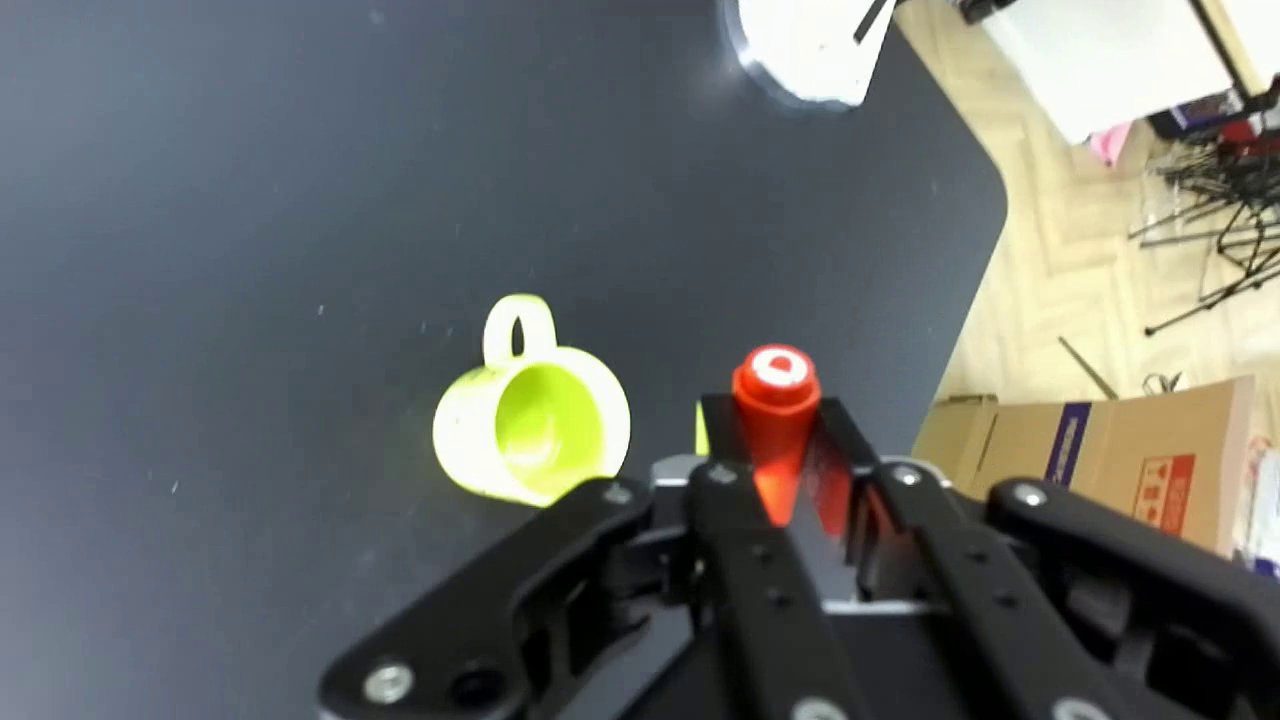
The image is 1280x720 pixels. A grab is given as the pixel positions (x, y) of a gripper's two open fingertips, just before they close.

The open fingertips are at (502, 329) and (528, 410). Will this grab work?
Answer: Yes

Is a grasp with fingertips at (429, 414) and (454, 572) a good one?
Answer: No

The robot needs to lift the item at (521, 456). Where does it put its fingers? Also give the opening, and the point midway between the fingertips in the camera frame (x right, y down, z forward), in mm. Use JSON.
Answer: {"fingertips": [[490, 355], [515, 503]], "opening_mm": 90, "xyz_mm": [-84, 39, 437]}

